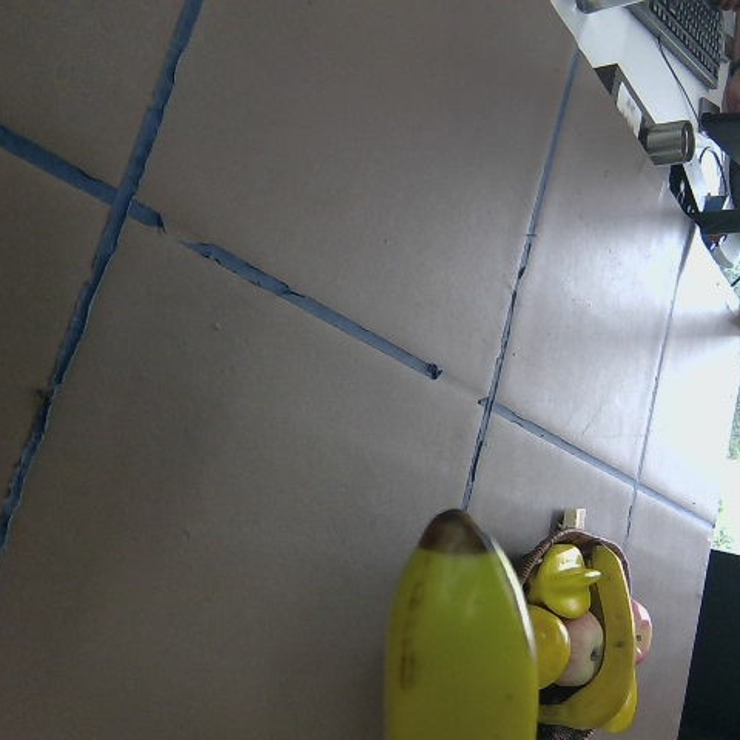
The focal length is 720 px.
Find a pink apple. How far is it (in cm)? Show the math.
Pixel: (586, 631)
Edge pixels: (576, 684), (587, 613)
Size in pixels = √((587 - 576)² + (684 - 613)²) = 72 px
Actual size ≈ 6.9 cm
Distance from the camera = focal length × actual size / size in pixels = 720 × 6.9 / 72 = 69.0 cm
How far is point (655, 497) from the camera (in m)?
1.038
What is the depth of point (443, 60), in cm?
58.5
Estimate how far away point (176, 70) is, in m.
0.402
